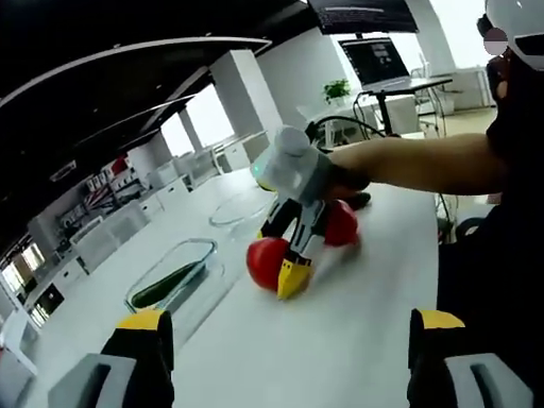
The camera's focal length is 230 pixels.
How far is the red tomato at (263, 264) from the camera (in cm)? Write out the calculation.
True size: about 6.4 cm
Opposite edges: (258, 285), (270, 237)
Apparent size = sqrt((270 - 258)^2 + (285 - 237)^2) = 49 px
Depth = focal length * true size / apparent size = 230 * 6.4 / 49 = 30.0 cm
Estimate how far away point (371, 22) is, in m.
0.644
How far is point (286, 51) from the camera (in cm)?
408.4
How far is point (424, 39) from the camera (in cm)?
278.6
